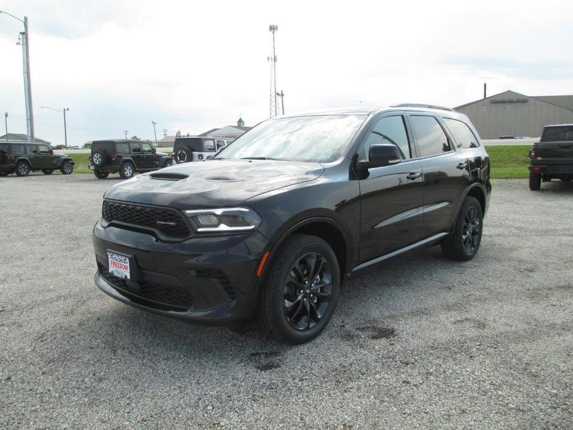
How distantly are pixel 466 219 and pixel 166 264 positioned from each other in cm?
387

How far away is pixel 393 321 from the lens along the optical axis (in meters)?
3.82

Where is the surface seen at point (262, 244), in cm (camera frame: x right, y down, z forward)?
(-15, 18, 299)

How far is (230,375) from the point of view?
2.99 m

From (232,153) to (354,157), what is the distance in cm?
136

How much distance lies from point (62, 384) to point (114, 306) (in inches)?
52.3

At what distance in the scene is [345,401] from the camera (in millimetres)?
2676

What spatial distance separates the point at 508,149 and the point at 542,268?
2508cm

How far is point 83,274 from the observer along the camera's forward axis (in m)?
5.25

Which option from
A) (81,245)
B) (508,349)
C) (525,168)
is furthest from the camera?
(525,168)

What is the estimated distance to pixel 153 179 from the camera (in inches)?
143

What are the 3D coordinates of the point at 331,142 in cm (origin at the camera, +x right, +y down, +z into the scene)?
(38, -61, 402)

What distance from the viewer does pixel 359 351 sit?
330cm

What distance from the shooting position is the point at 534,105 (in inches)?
2741

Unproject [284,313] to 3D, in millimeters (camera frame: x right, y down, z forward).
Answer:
(-17, 660, 3184)

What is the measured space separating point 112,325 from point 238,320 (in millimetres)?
1349

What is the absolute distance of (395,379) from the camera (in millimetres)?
2906

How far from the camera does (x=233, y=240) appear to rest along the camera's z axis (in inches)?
115

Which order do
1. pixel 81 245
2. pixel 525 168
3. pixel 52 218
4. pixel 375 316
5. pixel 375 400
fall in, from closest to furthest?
pixel 375 400 → pixel 375 316 → pixel 81 245 → pixel 52 218 → pixel 525 168

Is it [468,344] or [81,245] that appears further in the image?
[81,245]

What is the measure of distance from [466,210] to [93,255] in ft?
15.2

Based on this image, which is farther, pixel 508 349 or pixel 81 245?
pixel 81 245

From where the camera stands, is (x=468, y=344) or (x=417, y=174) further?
(x=417, y=174)
